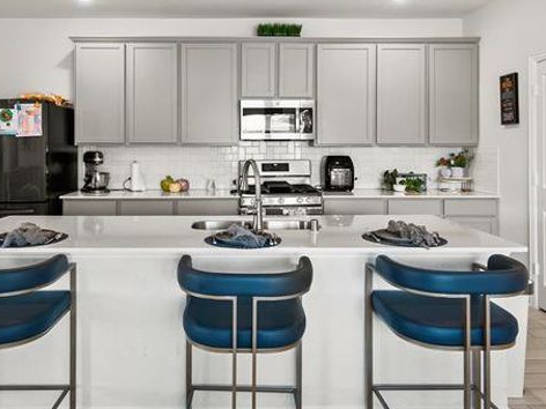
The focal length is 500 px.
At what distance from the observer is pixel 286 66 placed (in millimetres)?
4834

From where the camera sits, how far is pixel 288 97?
4.84 m

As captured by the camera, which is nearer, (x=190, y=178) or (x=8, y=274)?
(x=8, y=274)

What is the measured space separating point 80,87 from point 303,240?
10.8 feet

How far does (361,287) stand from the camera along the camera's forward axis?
8.09 feet

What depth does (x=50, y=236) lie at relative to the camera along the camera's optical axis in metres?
2.31

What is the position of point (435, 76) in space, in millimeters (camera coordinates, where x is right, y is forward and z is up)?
(1579, 4992, 1274)

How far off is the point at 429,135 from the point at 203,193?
7.56ft

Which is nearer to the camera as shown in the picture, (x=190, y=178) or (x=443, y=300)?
(x=443, y=300)

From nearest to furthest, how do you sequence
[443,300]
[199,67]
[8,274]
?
[8,274]
[443,300]
[199,67]

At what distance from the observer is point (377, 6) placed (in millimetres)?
4700

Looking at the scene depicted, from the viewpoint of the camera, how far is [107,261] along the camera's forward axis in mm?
2350

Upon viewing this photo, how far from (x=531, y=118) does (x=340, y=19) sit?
6.83 ft

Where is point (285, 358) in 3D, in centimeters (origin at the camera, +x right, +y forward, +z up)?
(5, 246, -72)

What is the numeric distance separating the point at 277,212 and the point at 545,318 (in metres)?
2.25

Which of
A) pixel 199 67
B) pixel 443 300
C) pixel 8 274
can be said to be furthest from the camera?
pixel 199 67

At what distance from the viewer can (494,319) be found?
6.85 feet

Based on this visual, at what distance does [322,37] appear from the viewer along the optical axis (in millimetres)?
4884

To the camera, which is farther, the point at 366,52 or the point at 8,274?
the point at 366,52

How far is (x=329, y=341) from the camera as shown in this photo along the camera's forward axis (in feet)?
8.12

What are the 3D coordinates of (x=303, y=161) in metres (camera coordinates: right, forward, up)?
(0.29, 5.15, 0.46)

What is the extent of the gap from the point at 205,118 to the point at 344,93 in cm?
139

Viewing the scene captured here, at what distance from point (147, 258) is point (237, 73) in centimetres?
287
